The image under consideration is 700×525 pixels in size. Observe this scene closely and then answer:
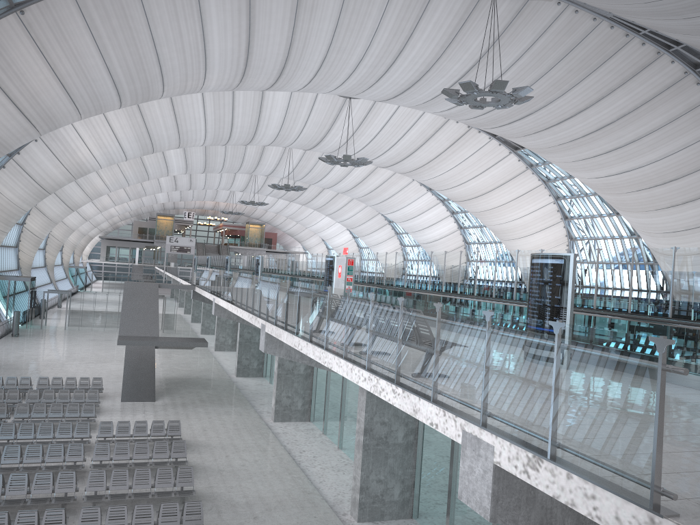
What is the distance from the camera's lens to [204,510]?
15.4 m

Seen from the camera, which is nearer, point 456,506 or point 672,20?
point 456,506

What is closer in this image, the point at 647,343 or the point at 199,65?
the point at 647,343

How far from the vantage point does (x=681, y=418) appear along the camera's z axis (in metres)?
6.54

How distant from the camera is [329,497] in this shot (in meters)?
17.2

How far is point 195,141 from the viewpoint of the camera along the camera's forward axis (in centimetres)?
4861

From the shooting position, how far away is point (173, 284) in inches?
1269

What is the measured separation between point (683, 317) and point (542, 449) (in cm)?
763

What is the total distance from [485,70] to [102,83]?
19.1m

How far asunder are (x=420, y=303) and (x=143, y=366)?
25.3 metres

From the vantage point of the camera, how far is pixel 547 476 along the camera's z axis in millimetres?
4635

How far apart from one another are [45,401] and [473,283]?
17.2 metres

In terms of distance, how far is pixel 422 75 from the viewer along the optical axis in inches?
1292

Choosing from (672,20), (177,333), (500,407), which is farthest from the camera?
(177,333)

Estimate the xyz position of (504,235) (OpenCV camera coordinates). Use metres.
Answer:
(15.17, -2.65, 59.41)

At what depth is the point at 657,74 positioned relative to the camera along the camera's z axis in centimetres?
3212

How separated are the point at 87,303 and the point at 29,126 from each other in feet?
81.4

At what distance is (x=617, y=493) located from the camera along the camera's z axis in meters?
3.94

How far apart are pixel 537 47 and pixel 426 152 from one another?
21.0 meters

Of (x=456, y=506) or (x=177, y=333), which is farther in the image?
(x=177, y=333)

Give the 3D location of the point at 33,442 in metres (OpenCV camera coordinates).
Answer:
(-9.83, 5.59, 18.81)

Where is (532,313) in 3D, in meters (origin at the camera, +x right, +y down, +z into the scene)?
(3.16, 0.88, 10.46)

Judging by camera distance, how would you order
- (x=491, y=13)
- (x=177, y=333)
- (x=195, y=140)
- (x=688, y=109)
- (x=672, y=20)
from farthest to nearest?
1. (x=177, y=333)
2. (x=195, y=140)
3. (x=688, y=109)
4. (x=491, y=13)
5. (x=672, y=20)
